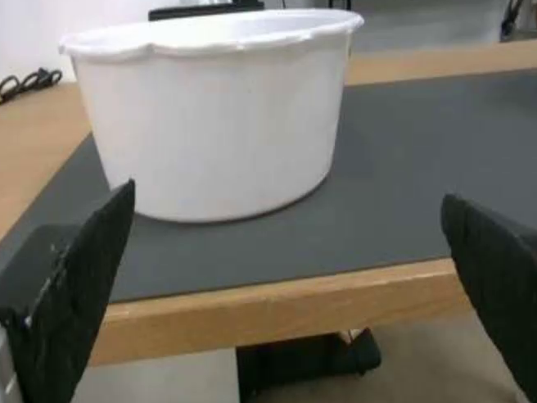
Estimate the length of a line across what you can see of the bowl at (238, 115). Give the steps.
Real span ≈ 18.1 cm
Edges: (92, 131), (340, 105)
Span in pixels = √((340 − 92)² + (131 − 105)²) = 249 px
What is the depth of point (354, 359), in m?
1.21
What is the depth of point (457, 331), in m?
1.37
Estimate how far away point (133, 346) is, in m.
0.23
